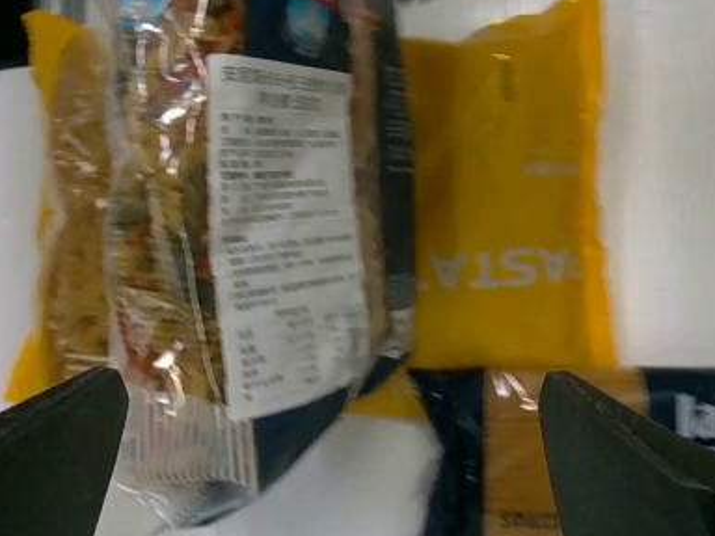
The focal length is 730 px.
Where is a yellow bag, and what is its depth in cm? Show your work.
Position in the image: (503, 101)
Opposite edges: (506, 21), (513, 365)
Size in pixels = √((513 - 506)² + (365 - 21)²) = 344 px
True size ≈ 14.8 cm
Depth = focal length × true size / size in pixels = 730 × 14.8 / 344 = 31.4 cm
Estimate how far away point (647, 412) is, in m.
0.30
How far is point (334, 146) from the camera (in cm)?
22.9
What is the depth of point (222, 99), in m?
0.19
